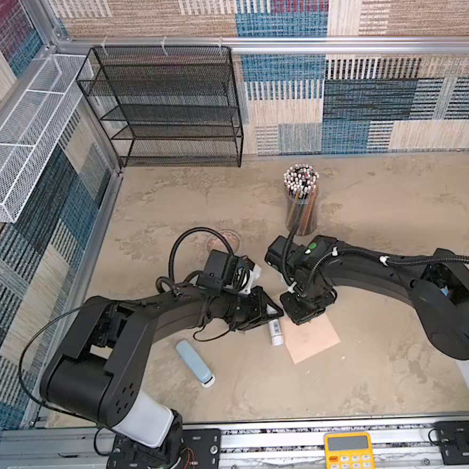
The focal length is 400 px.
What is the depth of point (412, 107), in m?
1.14
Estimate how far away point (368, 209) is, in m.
1.11
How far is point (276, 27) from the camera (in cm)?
94.8
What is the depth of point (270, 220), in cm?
108.6
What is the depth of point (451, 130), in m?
1.20
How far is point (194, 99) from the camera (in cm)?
110.7
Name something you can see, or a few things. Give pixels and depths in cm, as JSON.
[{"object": "white glue stick", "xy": [275, 329], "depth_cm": 86.2}, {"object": "pink paper envelope", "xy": [306, 339], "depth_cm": 87.7}, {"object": "clear tape roll", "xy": [221, 244], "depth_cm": 88.3}, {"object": "pencil holder cup with pencils", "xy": [300, 180], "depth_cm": 92.2}, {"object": "black wire mesh shelf", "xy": [157, 106], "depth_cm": 111.4}, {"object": "white wire mesh basket", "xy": [56, 86], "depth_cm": 91.1}]
